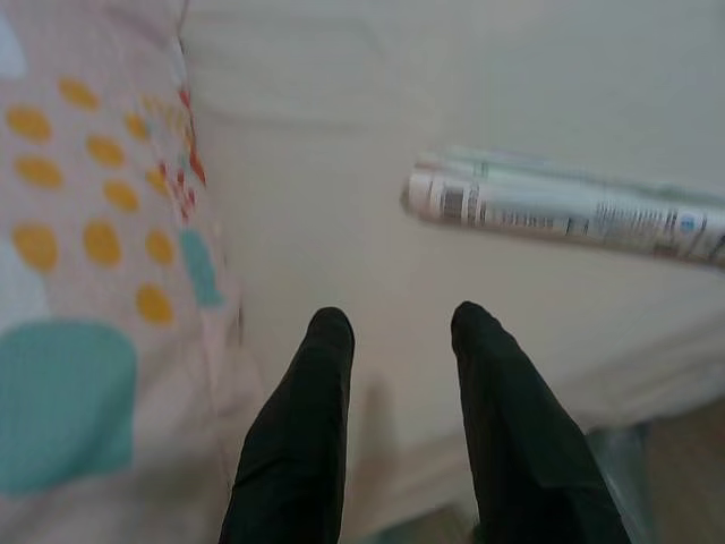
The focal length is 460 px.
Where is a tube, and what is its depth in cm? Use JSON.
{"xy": [566, 207], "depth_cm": 20.7}
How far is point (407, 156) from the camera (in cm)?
23.9
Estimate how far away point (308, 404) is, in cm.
7.0
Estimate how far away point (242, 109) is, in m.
0.284
